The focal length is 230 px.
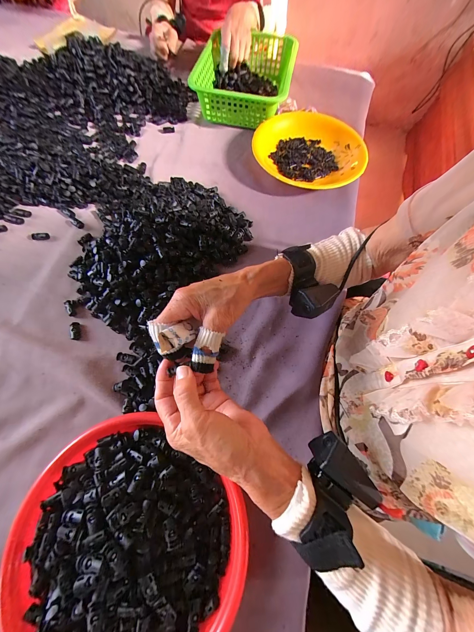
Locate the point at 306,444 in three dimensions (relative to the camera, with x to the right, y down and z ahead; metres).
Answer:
(0.096, 0.180, 0.319)

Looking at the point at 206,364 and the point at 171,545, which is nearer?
the point at 206,364

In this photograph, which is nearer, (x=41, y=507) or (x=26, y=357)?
(x=41, y=507)

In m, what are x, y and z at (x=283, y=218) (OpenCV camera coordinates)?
(0.097, -0.203, 0.476)

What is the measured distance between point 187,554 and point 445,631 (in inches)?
8.97

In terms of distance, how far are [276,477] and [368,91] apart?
1016 mm

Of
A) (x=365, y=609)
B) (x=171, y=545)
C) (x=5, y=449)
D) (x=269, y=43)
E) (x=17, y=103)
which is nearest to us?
(x=365, y=609)

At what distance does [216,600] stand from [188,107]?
0.930m

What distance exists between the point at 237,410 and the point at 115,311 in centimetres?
25.1

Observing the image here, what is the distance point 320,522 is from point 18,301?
50.6 centimetres

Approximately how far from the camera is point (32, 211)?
0.456m

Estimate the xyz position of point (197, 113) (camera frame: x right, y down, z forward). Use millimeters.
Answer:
(-103, -520, 589)

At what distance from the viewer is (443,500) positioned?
17.5cm

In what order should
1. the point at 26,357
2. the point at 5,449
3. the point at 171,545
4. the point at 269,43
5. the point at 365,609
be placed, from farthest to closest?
the point at 269,43 → the point at 26,357 → the point at 5,449 → the point at 171,545 → the point at 365,609

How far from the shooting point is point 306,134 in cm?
55.7

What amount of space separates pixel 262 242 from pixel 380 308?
25.0 centimetres

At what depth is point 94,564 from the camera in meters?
0.224

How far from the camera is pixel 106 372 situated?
13.32 inches

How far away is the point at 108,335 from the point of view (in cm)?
36.4

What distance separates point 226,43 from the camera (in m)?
0.595

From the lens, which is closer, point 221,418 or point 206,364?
point 221,418

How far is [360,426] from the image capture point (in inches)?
11.20

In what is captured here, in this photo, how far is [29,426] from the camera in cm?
31.2
